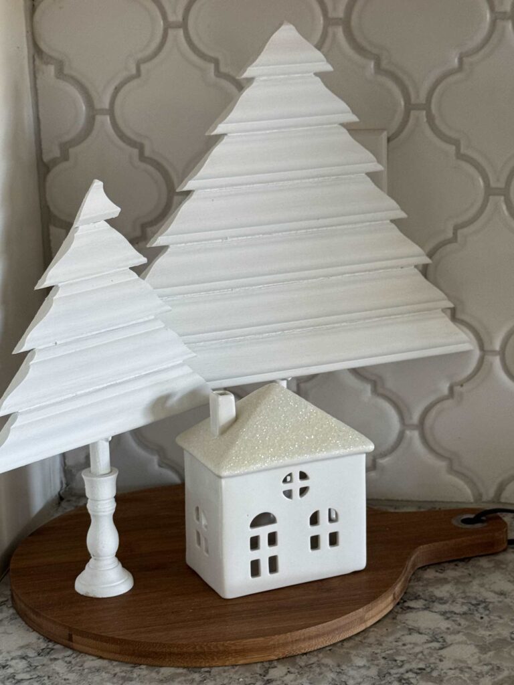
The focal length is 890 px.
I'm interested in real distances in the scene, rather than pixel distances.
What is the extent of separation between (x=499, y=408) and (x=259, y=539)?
33 cm

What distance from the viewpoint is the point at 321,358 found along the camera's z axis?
0.82 m

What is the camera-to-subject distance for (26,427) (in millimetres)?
655

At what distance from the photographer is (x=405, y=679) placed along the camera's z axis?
2.09 ft

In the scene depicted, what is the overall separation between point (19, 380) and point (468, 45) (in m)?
0.52

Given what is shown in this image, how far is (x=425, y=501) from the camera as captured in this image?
3.08 feet

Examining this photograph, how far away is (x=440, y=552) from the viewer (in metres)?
0.81

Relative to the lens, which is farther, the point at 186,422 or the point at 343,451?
the point at 186,422

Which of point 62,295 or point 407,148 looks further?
point 407,148

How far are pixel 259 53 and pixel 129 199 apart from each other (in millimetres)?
205

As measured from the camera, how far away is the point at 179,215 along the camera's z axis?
762mm

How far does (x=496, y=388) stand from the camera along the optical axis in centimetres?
90

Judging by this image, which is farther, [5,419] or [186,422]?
[186,422]

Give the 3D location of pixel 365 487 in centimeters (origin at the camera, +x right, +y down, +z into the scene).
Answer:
(9, 12, 75)

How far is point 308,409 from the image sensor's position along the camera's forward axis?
729mm

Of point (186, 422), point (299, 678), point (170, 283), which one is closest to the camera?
point (299, 678)

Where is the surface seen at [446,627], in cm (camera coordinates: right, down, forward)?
(15, 23, 70)

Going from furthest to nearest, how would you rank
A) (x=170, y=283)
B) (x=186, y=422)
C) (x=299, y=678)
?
(x=186, y=422) → (x=170, y=283) → (x=299, y=678)

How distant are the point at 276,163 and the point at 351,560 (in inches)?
13.7

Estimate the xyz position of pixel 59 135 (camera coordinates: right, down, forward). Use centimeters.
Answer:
(-20, -21, 89)

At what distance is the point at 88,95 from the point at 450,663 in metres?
0.61

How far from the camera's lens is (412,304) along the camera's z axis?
84 cm

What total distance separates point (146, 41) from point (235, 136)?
0.17 m
